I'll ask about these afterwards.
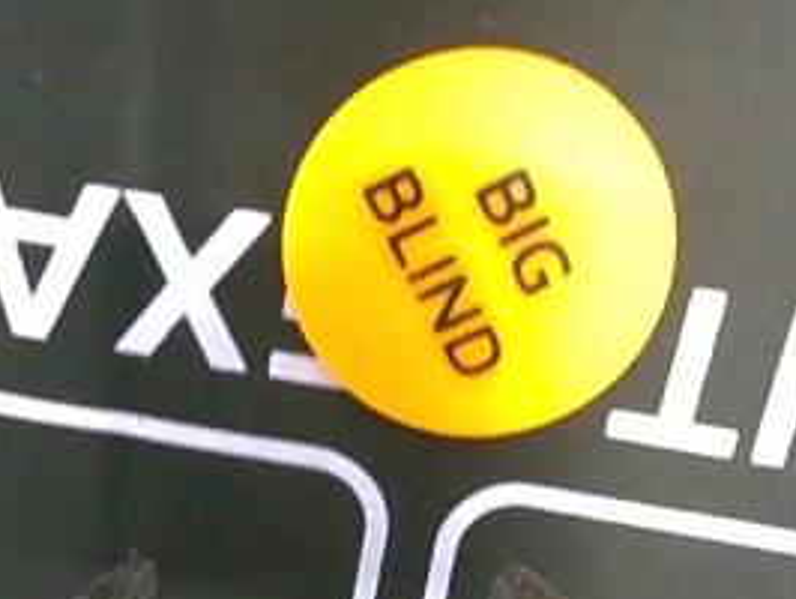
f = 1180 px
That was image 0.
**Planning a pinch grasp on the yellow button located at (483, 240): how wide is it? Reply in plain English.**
That'd be about 4.9cm.

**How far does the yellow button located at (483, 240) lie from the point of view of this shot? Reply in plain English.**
Close to 14.7cm.

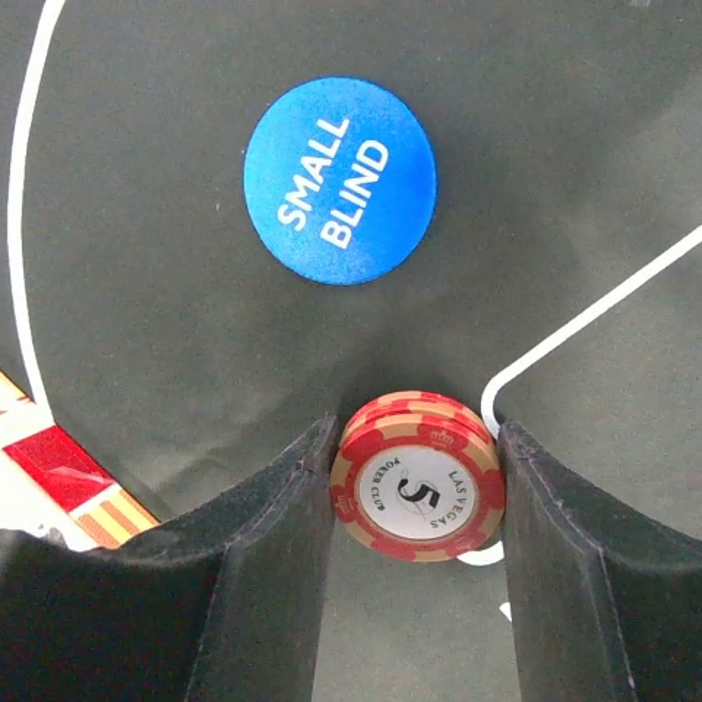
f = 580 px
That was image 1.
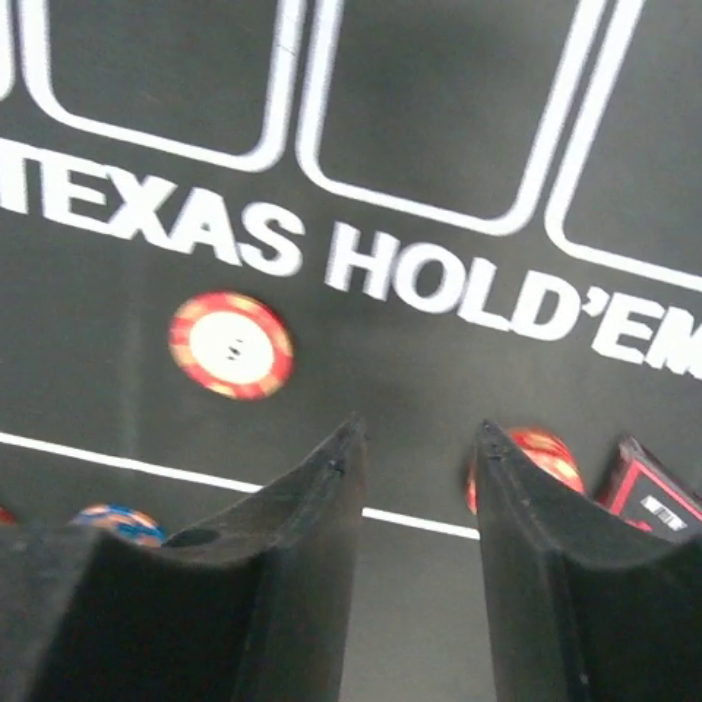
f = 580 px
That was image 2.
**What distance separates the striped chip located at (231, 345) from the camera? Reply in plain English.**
The striped chip located at (231, 345) sits about 20.0cm away.

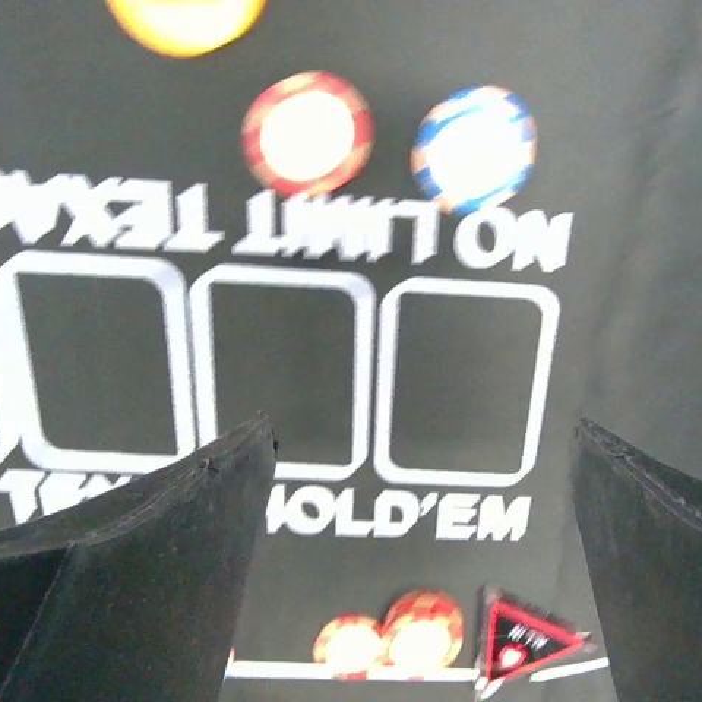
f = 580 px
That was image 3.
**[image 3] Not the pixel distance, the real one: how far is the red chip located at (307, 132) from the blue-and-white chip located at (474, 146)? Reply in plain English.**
Close to 6.0cm.

